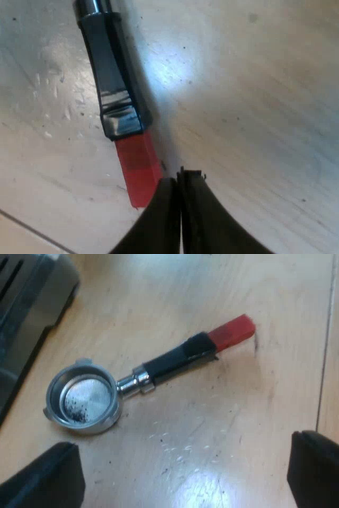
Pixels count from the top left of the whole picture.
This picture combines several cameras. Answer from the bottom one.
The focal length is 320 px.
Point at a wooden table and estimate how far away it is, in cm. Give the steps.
Pixel: (212, 428)
Opposite edges: (25, 381), (320, 381)
Size in pixels = 320 - 25 = 295 px
True size ~ 29.2 cm
Distance from the camera = focal length * true size / size in pixels = 320 * 29.2 / 295 = 31.7 cm
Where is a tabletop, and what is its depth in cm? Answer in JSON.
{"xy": [324, 359], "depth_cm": 33.3}
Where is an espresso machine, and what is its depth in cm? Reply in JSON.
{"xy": [29, 301], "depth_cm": 29.7}
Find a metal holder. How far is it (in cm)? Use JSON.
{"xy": [84, 399], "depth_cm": 29.3}
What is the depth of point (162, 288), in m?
0.37
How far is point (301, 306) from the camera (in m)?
0.36
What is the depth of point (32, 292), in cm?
30.0
